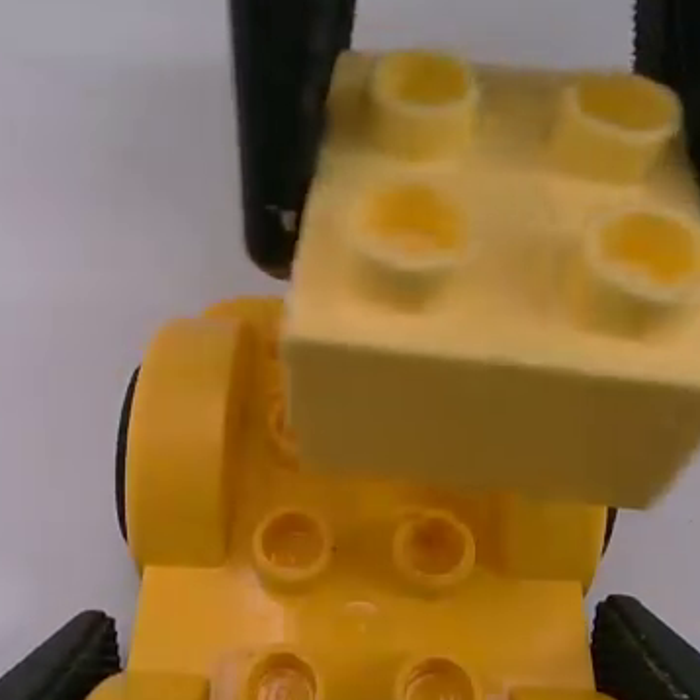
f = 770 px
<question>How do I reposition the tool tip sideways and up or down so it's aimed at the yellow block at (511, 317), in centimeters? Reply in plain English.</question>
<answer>Approximately 1.1 cm right and 5.2 cm up.</answer>
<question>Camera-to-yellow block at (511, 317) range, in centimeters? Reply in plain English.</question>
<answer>5.6 cm, roughly.</answer>
